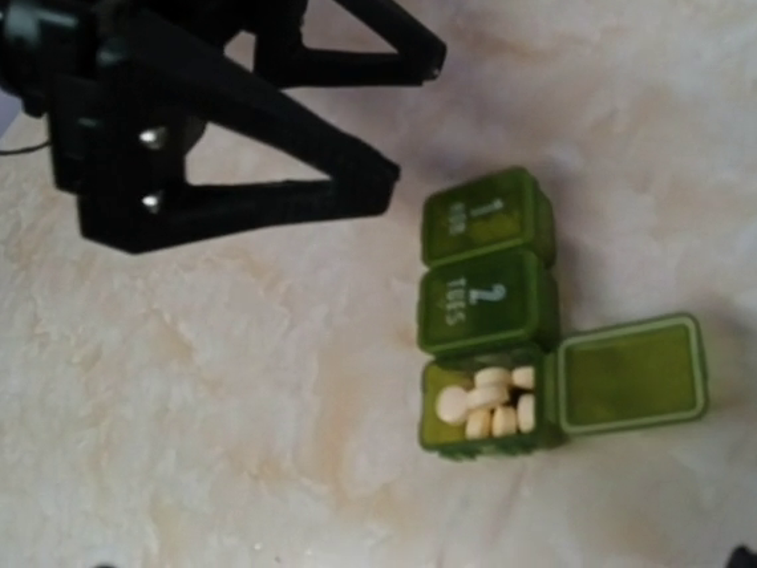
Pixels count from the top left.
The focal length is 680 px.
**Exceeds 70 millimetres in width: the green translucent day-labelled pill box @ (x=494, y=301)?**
Nope.

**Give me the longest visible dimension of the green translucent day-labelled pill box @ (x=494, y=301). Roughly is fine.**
42 millimetres.

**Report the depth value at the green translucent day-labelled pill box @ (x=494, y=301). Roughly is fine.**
196 millimetres.

